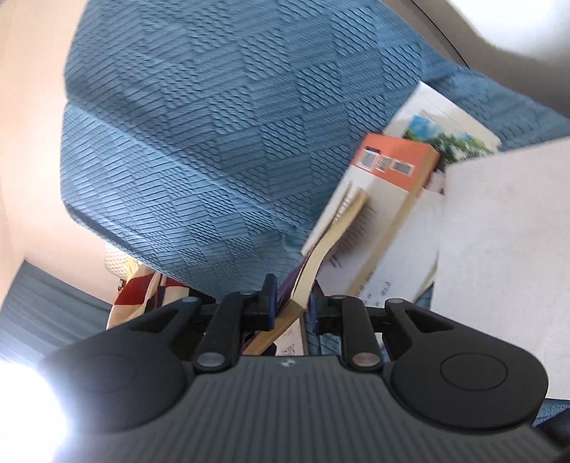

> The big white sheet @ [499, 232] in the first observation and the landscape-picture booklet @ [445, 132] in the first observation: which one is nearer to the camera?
The big white sheet.
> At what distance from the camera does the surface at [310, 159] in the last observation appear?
38.1 centimeters.
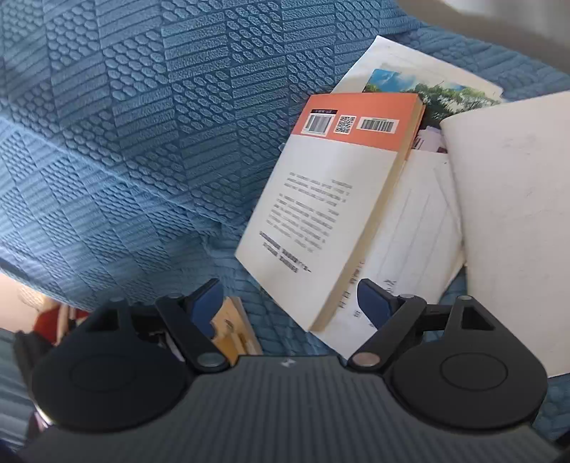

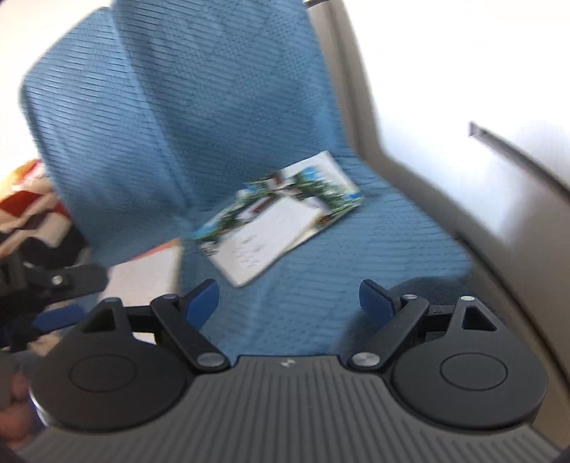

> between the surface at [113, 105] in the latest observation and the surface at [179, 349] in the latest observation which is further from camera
The surface at [113, 105] in the latest observation.
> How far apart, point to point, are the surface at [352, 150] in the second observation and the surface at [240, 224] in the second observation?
17.5 centimeters.
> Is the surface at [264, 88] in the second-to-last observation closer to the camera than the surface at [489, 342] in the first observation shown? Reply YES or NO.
NO.
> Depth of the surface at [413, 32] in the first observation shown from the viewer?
25.0 centimeters.
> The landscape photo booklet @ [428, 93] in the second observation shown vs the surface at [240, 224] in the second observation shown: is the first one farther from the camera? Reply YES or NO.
NO.
